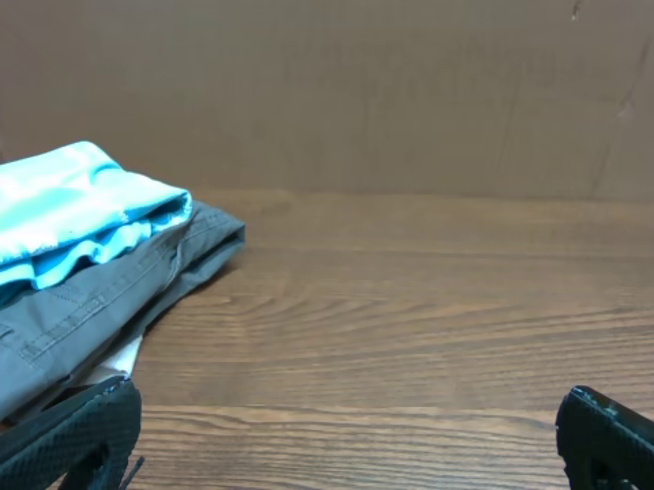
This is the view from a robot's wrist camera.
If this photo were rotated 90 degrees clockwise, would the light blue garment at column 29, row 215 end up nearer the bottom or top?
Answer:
Top.
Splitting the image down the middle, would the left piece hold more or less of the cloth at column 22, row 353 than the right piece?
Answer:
More.
